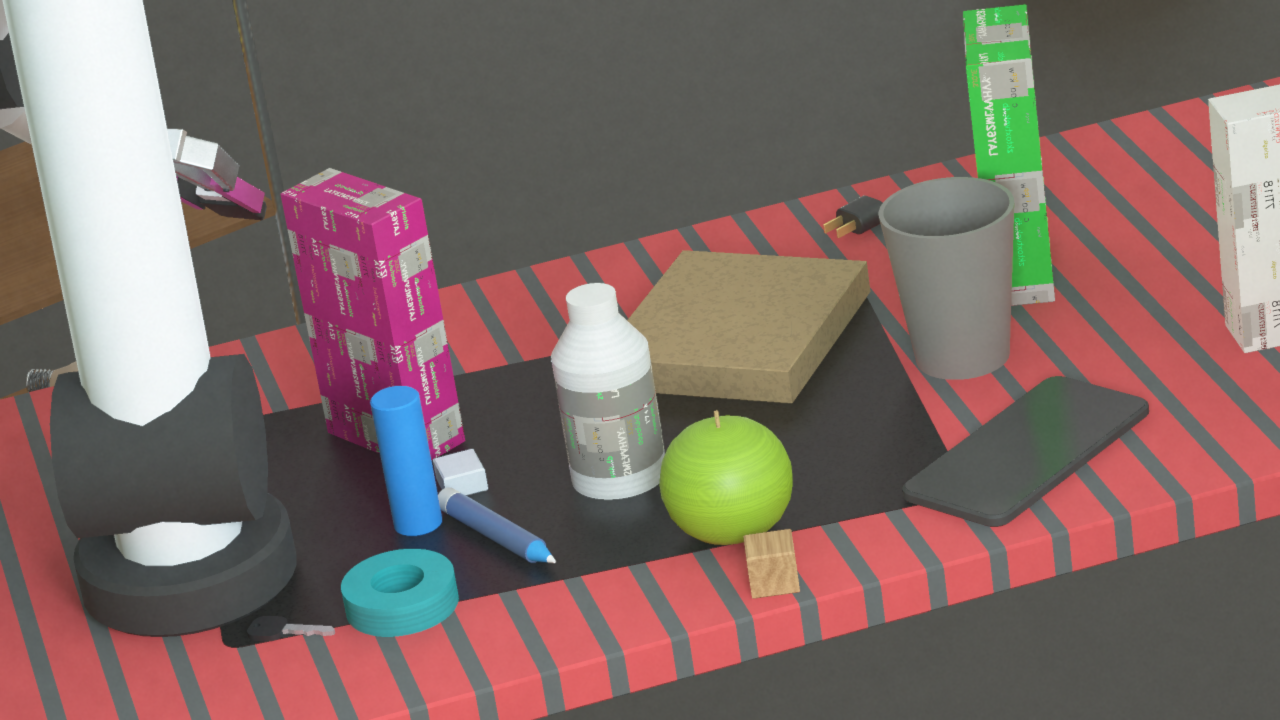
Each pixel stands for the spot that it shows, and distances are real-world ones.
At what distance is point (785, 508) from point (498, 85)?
257.2 cm

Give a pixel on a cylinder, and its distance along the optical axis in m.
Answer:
(406, 460), 2.373 m

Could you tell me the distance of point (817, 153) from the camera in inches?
179.25

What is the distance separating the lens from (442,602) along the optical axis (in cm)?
230.3

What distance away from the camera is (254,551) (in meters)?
2.339

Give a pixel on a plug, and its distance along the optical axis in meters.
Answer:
[855,217], 2.672 meters

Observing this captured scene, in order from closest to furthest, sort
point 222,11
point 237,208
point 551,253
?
point 237,208 < point 551,253 < point 222,11

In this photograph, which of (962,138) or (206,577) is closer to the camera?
(206,577)

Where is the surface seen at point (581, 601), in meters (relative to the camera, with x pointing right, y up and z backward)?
(-0.034, -0.141, -2.307)

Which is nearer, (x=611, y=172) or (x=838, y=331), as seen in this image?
(x=838, y=331)

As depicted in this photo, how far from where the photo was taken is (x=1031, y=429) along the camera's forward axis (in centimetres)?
239.4

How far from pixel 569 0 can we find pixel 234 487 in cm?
281.5

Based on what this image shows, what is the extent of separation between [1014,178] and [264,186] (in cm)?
227.5

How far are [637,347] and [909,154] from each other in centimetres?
217.4

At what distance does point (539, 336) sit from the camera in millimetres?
2611

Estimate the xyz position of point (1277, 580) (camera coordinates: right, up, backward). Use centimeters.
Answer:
(58.3, -20.2, -361.4)

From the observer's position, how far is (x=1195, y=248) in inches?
102.11

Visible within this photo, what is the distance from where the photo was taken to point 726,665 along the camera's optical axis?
89.54 inches

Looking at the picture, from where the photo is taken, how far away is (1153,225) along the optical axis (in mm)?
2631
